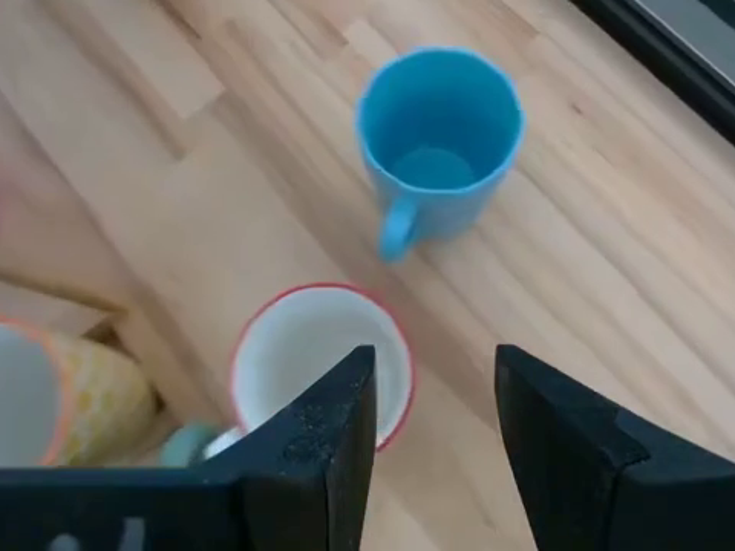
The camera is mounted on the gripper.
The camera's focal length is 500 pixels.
Question: Turned a quarter turn clockwise, would the cup sit above the handle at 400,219 in the picture?
Answer: Yes.

Question: The arm nudges the handle directly toward the cup. In which image direction does the handle move, right or left?
Answer: Left.

Question: If objects were handed over in order from the top of the image to the bottom, which of the cup or the handle would be handed over last?
Answer: The cup.

Question: To touch the white red-rimmed mug at 322,319 and then the blue mug at 440,115, should the gripper travel to the right or left?
Answer: Right.

Question: Sweeping your eyes across this photo in one direction, from which side, left or right, should you start so that the white red-rimmed mug at 322,319 is seen before the blue mug at 440,115?
Answer: Left.

